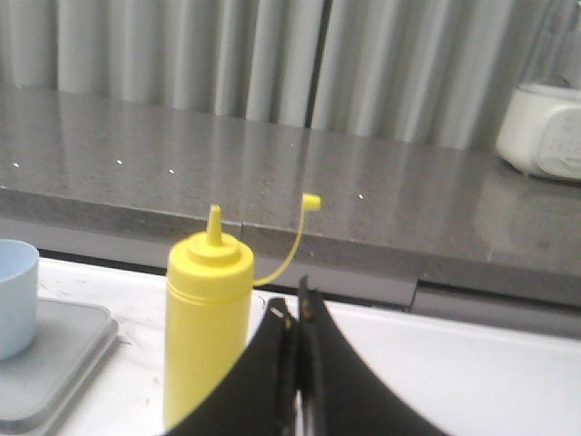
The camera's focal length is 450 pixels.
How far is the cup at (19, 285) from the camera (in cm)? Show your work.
Physical size ≈ 9.1 cm
Endpoints: (19, 241), (19, 351)
Apparent size = 351 − 241 = 110 px
Depth = focal length × physical size ÷ apparent size = 450 × 9.1 ÷ 110 = 37.2 cm
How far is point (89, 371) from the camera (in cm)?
39.2
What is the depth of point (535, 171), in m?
0.879
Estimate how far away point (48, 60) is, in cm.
118.7
